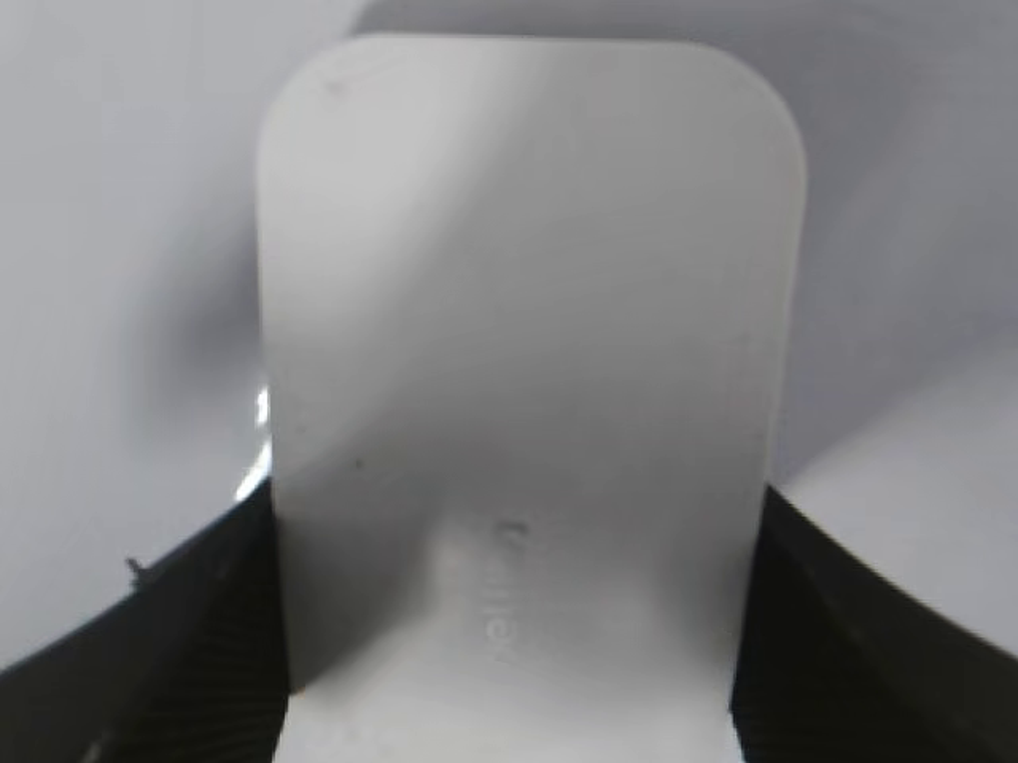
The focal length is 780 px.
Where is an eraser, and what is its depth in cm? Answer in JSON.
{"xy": [533, 352], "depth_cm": 9.1}
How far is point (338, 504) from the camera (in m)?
0.10
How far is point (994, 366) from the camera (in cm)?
12.9
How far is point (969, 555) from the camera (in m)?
0.14
